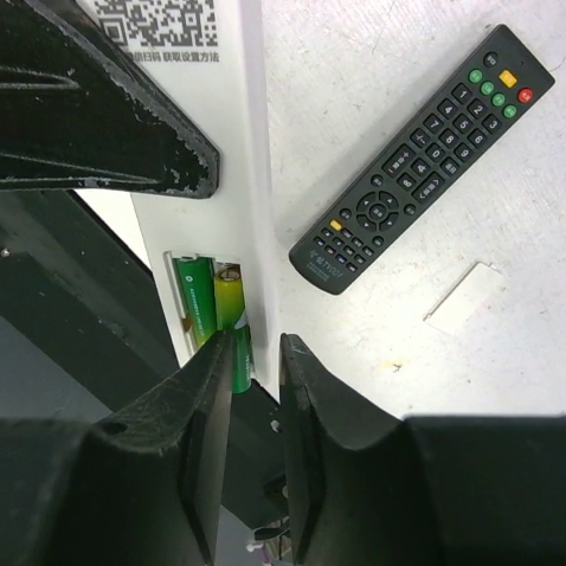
Suppose a sheet of paper hides the photo's right half. Would most of the green battery at pixel x=193, y=270 be hidden? -> no
In a sideways sweep starting at the far right edge of the camera view, does the gripper line up with the black remote at pixel x=499, y=83 after or before its current spot? -> before
Which way should the black remote at pixel x=499, y=83 be pushed to move it toward the middle of the photo, left or right? -> left
Would a stick that only spans the distance from the camera to the black remote at pixel x=499, y=83 be long enough to touch the green battery at pixel x=193, y=270 from the camera? -> yes
If the green battery at pixel x=193, y=270 and the black remote at pixel x=499, y=83 swapped places, would the green battery at pixel x=193, y=270 end up closer to the camera than it is now? -> no
If the green battery at pixel x=193, y=270 were dragged vertically to the bottom of the photo, would the bottom-right quarter contain it? -> no
